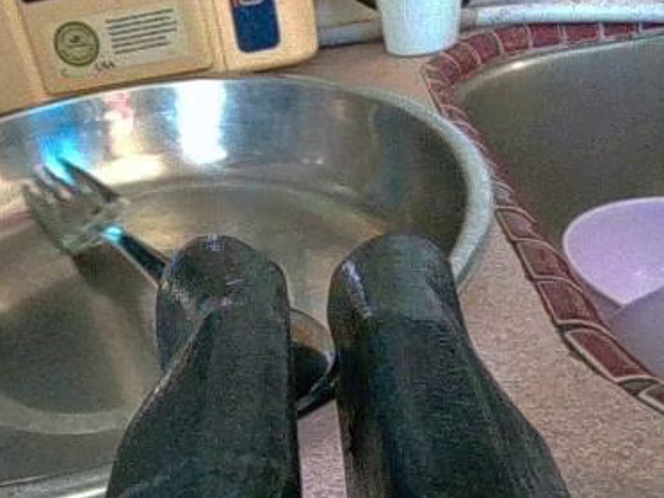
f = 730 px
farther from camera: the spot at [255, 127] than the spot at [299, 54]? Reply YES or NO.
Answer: NO
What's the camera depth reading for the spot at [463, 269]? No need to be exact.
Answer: Around 14 centimetres.
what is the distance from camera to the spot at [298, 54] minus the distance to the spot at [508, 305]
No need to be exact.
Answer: The gap is 13 centimetres.
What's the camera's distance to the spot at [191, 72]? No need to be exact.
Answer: 31 centimetres.
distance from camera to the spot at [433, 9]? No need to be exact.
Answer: The spot at [433, 9] sits about 36 centimetres away.
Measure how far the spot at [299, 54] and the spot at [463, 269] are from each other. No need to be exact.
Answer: approx 19 centimetres
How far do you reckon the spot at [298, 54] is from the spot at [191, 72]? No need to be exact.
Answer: Straight line: 5 centimetres.
